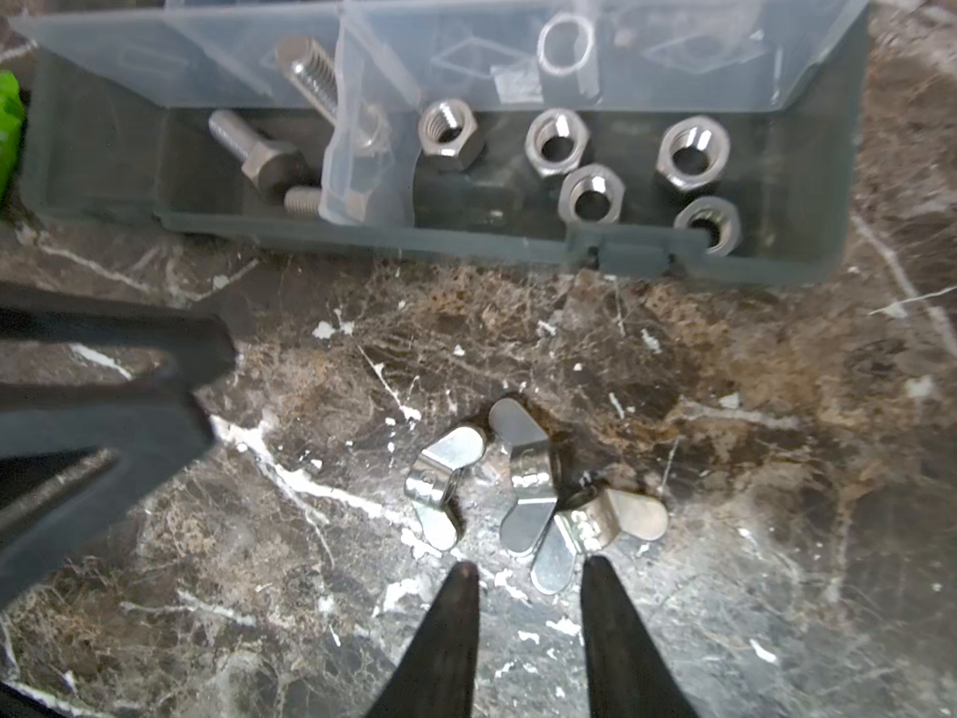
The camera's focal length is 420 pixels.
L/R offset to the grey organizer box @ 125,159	left by 7 inches
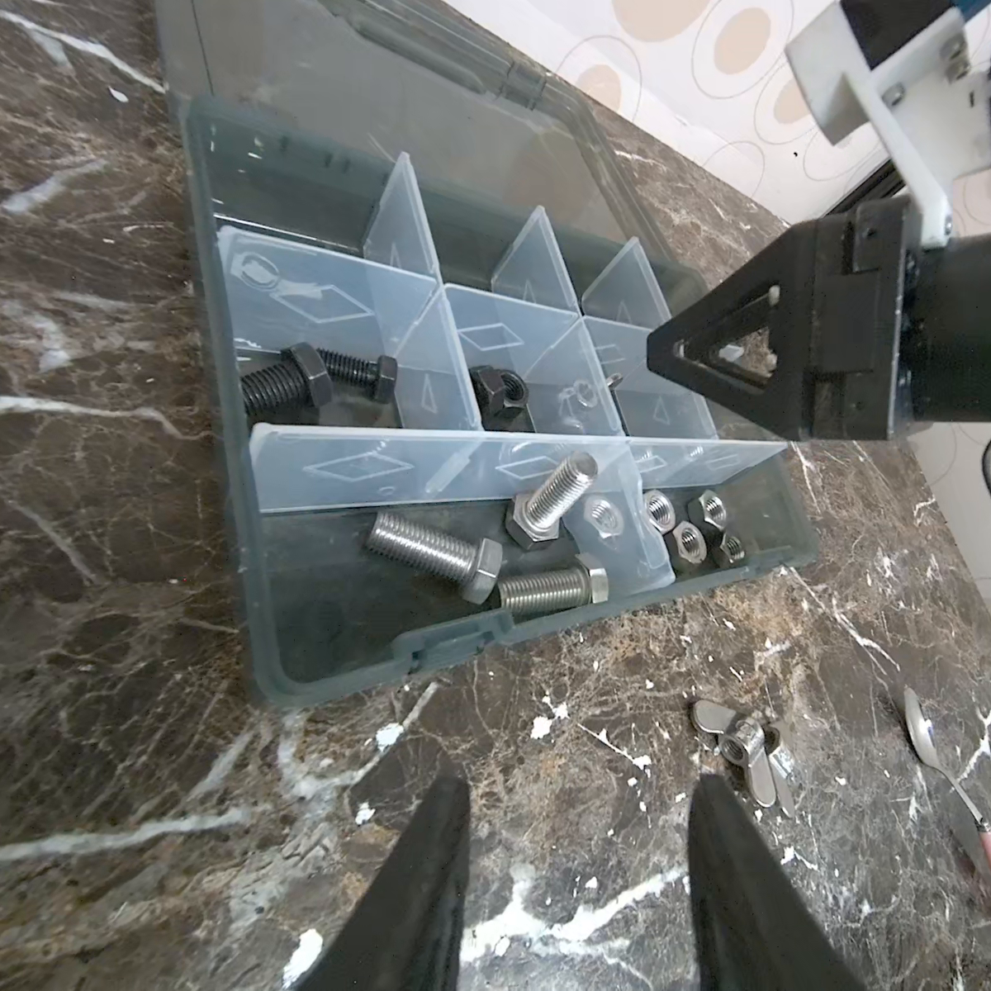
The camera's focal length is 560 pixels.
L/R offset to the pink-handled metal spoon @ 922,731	right by 10 inches
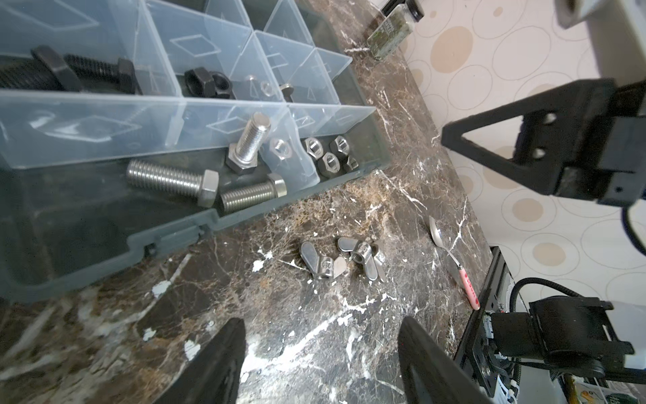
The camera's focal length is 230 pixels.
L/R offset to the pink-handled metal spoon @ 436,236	right by 8 inches
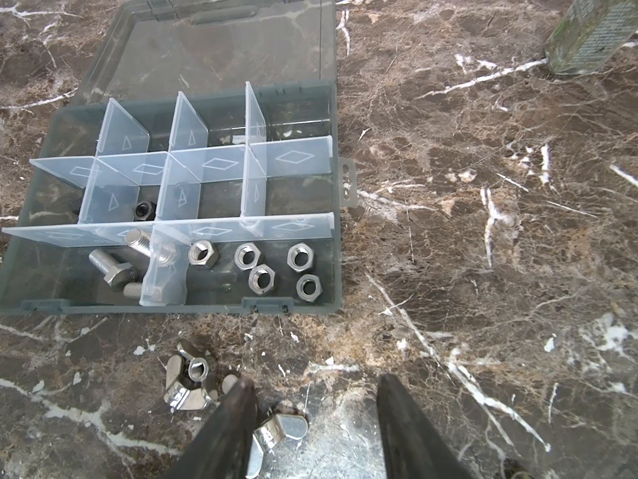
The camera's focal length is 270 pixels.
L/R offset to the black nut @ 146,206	left by 7 inches
